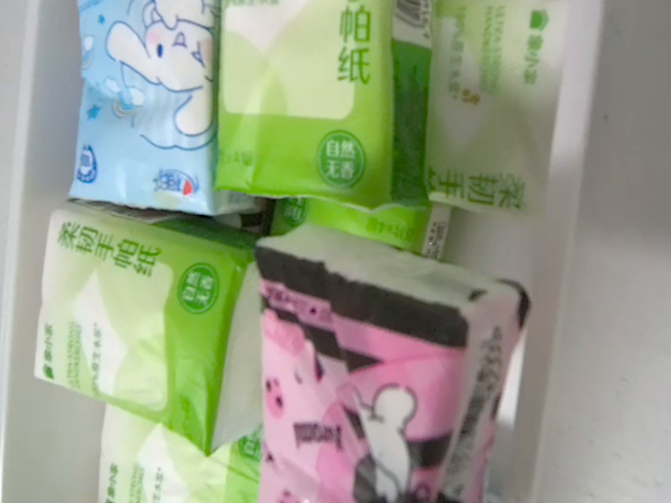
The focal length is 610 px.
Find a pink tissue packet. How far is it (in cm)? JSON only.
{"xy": [392, 332], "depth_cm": 8.6}
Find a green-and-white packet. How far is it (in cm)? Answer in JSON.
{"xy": [494, 31], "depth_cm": 14.9}
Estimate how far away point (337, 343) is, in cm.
9.1
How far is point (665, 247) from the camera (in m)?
0.166
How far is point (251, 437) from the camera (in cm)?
18.2
